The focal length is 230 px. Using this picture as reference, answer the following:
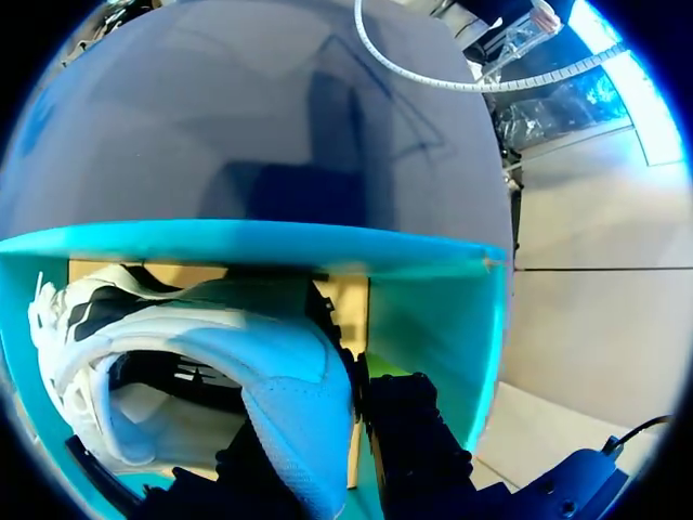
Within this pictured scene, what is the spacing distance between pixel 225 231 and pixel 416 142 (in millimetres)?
250

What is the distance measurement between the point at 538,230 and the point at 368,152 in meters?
1.47

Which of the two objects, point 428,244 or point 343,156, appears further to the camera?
point 343,156

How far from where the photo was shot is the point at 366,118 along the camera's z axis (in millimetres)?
214

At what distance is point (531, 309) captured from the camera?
0.98 m

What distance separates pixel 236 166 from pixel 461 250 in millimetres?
196

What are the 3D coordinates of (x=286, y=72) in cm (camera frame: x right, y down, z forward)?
(-6.9, -22.6, 19.1)

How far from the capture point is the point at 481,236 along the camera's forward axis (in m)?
0.25

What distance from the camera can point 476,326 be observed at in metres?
0.08

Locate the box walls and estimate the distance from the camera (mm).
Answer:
(433, 314), 111 mm

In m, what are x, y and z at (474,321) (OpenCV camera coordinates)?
(0.054, 0.023, 0.083)

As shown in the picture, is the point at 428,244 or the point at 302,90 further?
the point at 302,90

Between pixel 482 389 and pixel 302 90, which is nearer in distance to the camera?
pixel 482 389

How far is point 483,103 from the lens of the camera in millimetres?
281

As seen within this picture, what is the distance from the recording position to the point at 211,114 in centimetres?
17.0

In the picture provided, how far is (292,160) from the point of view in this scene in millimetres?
193

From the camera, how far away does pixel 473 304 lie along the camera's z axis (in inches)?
3.30

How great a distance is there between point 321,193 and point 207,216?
0.10 m
